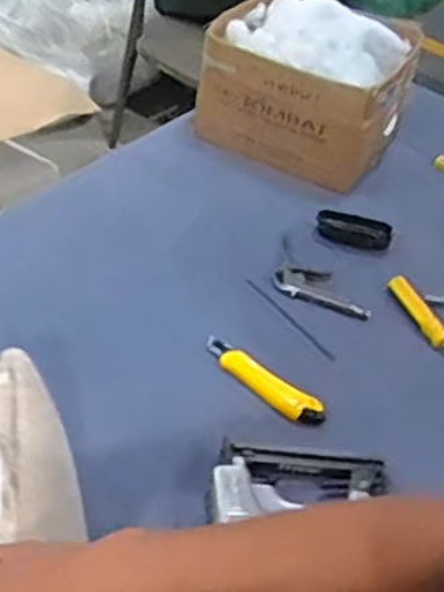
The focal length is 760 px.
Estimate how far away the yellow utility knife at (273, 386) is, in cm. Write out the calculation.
Edges: (207, 346), (323, 421)
True size across the line of sight ≈ 17.0 cm
Size in the image = √((323 - 207)² + (421 - 346)²) = 138 px
Depth = focal length · true size / size in the image = 760 · 17.0 / 138 = 93.6 cm
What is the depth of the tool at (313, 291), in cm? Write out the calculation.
Edges: (271, 279), (370, 312)
True size across the line of sight ≈ 14.3 cm
Size in the image = √((370 - 271)² + (312 - 279)²) = 104 px
Depth = focal length · true size / size in the image = 760 · 14.3 / 104 = 104.5 cm
